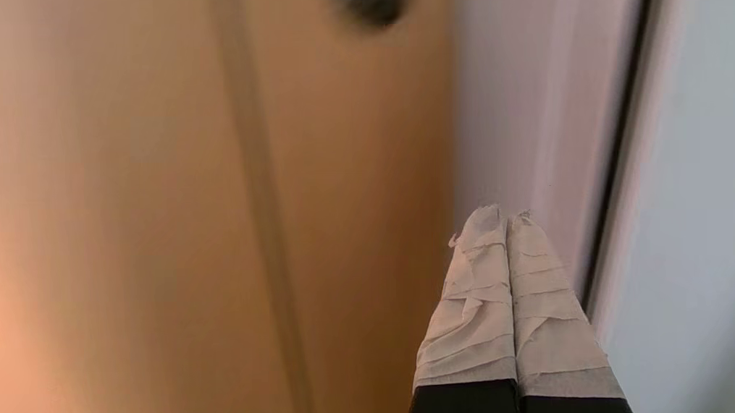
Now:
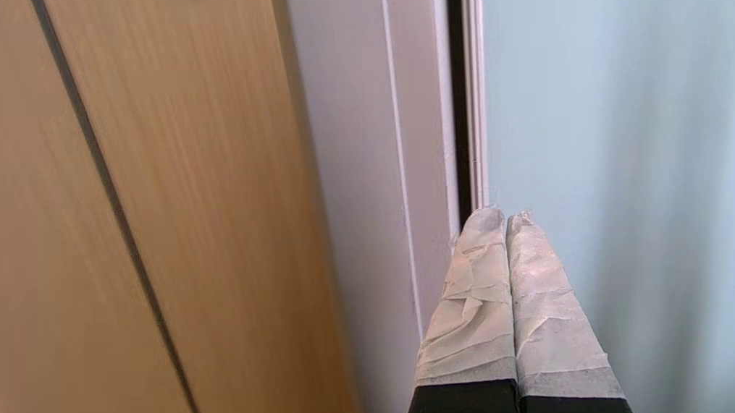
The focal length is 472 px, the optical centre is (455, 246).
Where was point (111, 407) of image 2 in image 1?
[237, 374]
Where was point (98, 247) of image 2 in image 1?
[247, 243]
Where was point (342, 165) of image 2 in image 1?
[483, 181]
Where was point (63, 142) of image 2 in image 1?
[231, 145]
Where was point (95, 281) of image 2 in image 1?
[240, 271]
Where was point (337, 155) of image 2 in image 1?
[480, 169]
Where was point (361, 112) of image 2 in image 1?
[516, 131]
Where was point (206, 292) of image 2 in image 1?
[332, 301]
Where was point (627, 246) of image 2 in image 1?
out of view
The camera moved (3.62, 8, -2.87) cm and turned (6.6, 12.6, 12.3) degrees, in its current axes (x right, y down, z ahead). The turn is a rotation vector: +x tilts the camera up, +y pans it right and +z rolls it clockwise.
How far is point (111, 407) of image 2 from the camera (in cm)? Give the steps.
In image 1: (237, 374)
Lens distortion: small
Without the rotation = (237, 374) rotated by (-6.6, -12.6, -12.3) degrees = (127, 522)
Shift in y = 522 − 407 = 115 px
Pixels from centre = 522 − 246 = 276 px
Depth = (focal length × move down − pixels from centre × move ahead) ÷ shift = (472 × 8 − 276 × (-2.87)) ÷ 115 = (3776 − (-792.12)) ÷ 115 = 4568.12 ÷ 115 = 39.7 cm
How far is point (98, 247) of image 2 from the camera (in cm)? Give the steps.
In image 1: (247, 243)
Lens distortion: small
Without the rotation = (247, 243) rotated by (-6.6, -12.6, -12.3) degrees = (116, 364)
Shift in y = 364 − 247 = 117 px
Pixels from centre = 364 − 246 = 118 px
Depth = (focal length × move down − pixels from centre × move ahead) ÷ shift = (472 × 8 − 118 × (-2.87)) ÷ 117 = (3776 − (-338.66)) ÷ 117 = 4114.66 ÷ 117 = 35.2 cm
